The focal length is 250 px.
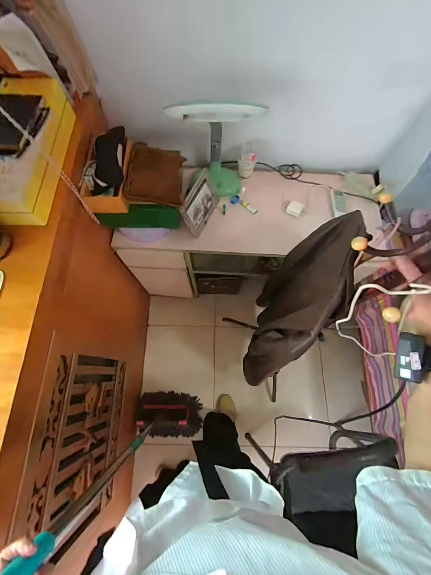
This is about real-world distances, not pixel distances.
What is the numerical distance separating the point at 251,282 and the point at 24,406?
3.488ft

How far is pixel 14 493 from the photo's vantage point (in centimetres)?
49.1

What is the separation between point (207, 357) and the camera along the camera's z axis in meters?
1.398

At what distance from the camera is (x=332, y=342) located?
1298 millimetres

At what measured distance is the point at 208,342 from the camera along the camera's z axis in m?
1.414

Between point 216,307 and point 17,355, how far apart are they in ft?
3.313

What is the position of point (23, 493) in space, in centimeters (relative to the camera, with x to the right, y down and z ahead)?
(-40.2, 43.1, 51.6)

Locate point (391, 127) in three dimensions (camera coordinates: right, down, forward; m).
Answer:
(0.643, -0.584, 0.900)

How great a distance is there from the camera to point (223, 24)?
0.703 metres

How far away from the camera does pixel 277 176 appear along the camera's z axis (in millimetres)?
1020

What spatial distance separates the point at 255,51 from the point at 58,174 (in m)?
0.704

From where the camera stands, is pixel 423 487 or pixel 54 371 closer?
pixel 423 487

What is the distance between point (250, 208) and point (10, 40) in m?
0.766

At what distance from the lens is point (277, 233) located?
3.192ft

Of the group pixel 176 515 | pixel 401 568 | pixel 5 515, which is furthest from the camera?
pixel 5 515

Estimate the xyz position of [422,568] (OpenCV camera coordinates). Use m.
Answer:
(0.158, 0.215, 0.189)

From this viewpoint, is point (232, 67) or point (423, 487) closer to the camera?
point (423, 487)

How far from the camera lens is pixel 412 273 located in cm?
37.9

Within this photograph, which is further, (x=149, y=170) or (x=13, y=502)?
(x=149, y=170)

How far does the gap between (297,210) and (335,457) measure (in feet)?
2.624

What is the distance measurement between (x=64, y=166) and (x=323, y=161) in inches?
38.89

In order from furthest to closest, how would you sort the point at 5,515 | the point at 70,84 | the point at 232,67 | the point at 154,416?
1. the point at 154,416
2. the point at 232,67
3. the point at 70,84
4. the point at 5,515

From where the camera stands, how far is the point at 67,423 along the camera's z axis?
676 mm
